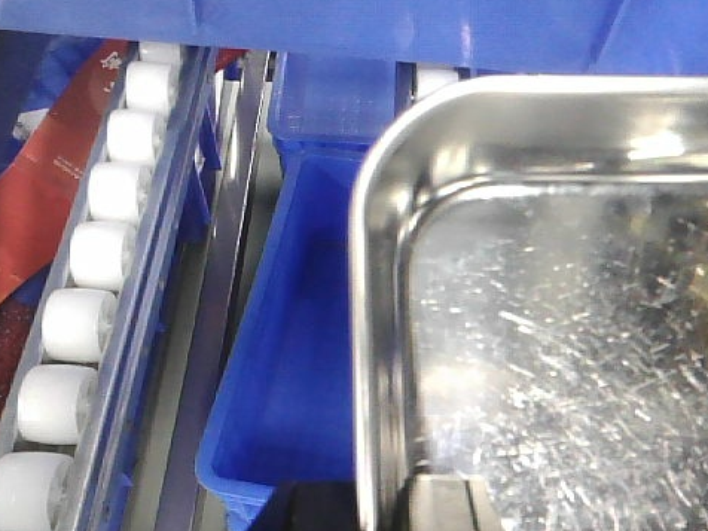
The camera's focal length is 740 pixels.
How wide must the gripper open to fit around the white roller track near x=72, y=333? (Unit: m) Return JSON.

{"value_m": 0.027}

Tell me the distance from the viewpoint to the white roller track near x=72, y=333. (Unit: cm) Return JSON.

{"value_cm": 29.1}

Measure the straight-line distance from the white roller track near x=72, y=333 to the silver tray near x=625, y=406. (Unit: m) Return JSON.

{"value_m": 0.220}

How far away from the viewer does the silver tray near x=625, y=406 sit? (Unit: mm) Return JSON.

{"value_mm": 150}

